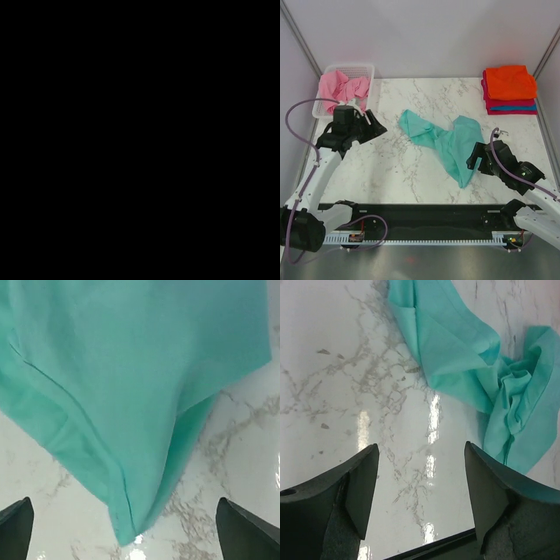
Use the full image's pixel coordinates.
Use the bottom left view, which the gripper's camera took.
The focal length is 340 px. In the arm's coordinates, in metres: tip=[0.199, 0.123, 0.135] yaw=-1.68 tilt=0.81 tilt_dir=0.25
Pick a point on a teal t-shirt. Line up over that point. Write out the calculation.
Teal t-shirt: at (112, 356)
Where the gripper would land: (179, 469)
Error right in the image ≈ -0.034 m
Error up in the image ≈ 0.079 m
Image right, in the arm's axes = (cos(yaw), sin(yaw)) = (cos(-1.68), sin(-1.68)) = (-0.109, -0.994)
Image up, in the arm's axes = (-sin(yaw), cos(yaw)) = (0.994, -0.109)
Move = error right · image right + error up · image up = -0.034 · (-0.109, -0.994) + 0.079 · (0.994, -0.109) = (0.082, 0.025) m
Target = tip + move = (0.199, 0.123) + (0.082, 0.025) = (0.281, 0.148) m
Length of the move = √(0.082² + 0.025²) = 0.086 m
Lined up before the move (within 0.02 m)? 0.086 ≥ 0.02, so no
